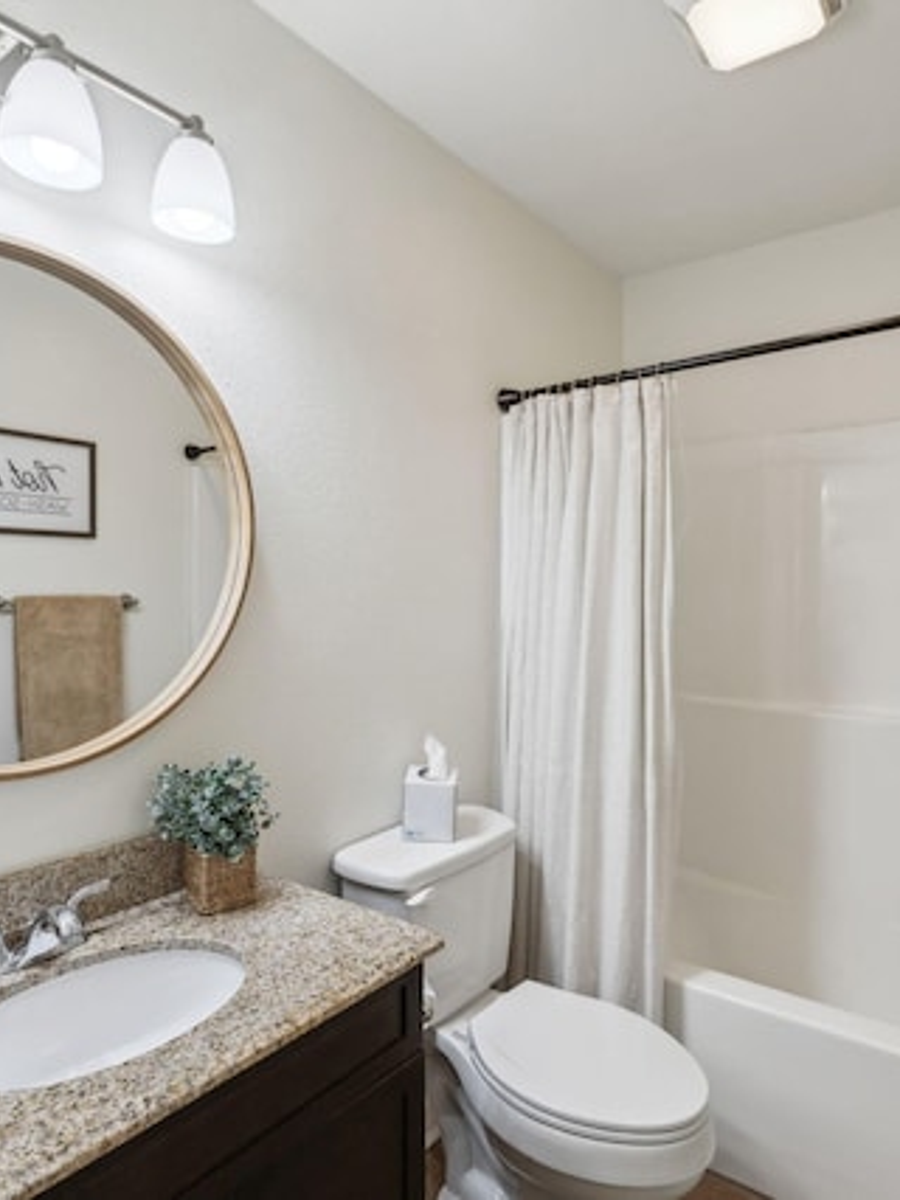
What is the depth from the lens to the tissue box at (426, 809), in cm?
167.3
